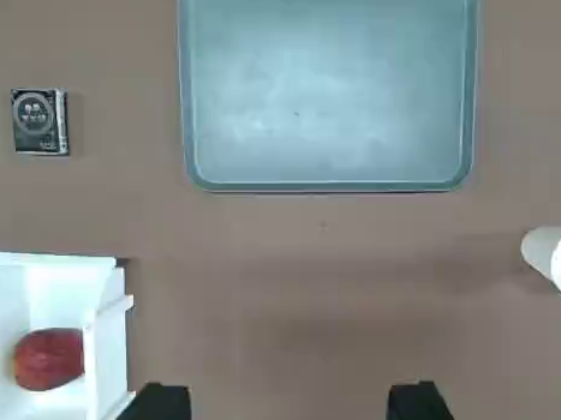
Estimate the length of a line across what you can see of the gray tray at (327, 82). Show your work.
Physical span: about 35.4 cm
Edges: (181, 83), (475, 81)
Span in the image = sqrt((475 - 181)^2 + (83 - 81)^2) = 294 px
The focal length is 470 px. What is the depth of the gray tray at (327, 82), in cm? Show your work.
Distance = focal length * physical span / span in the image = 470 * 35.4 / 294 = 56.6 cm
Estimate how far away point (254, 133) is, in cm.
56.6
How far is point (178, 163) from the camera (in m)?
0.574
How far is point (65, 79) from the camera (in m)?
0.558
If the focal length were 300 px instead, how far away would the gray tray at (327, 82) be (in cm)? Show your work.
Distance = focal length * physical span / span in the image = 300 * 35.4 / 294 = 36.1 cm
